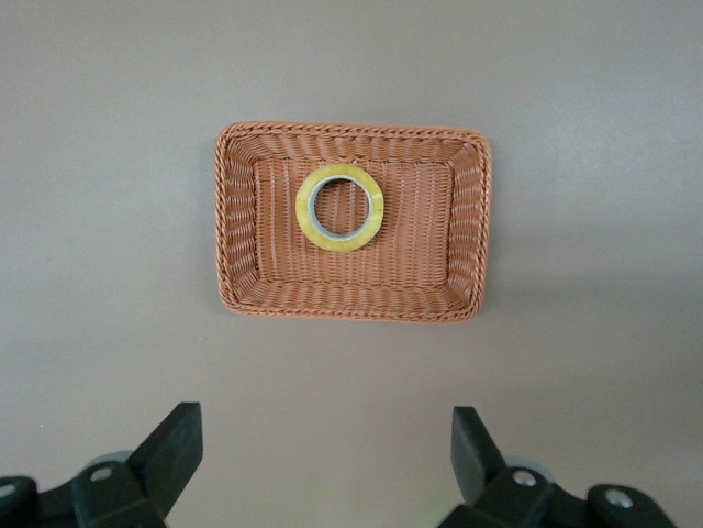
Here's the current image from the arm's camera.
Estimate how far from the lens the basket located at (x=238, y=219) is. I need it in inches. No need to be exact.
22 inches
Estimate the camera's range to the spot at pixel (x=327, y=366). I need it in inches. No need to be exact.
25 inches
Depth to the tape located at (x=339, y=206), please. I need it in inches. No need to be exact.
23 inches
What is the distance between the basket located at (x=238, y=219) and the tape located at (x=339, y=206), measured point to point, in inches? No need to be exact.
5 inches
